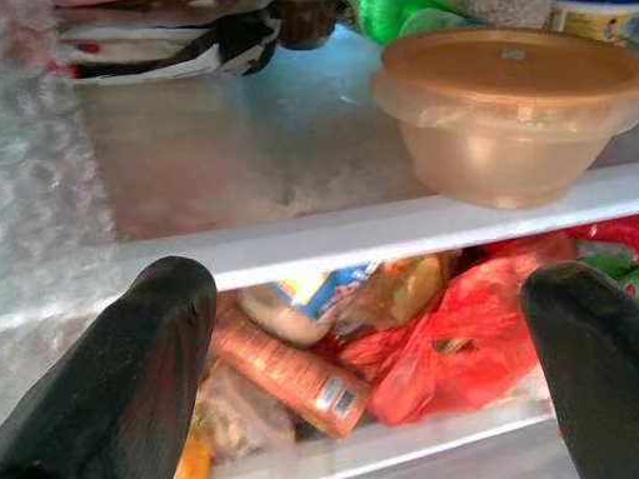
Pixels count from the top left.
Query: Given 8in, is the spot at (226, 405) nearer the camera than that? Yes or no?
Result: No
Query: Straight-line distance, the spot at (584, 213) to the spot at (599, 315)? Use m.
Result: Around 0.203m
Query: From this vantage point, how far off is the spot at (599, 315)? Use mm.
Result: Around 76mm
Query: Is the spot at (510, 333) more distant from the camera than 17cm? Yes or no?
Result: Yes
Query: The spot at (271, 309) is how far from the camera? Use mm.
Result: Around 383mm
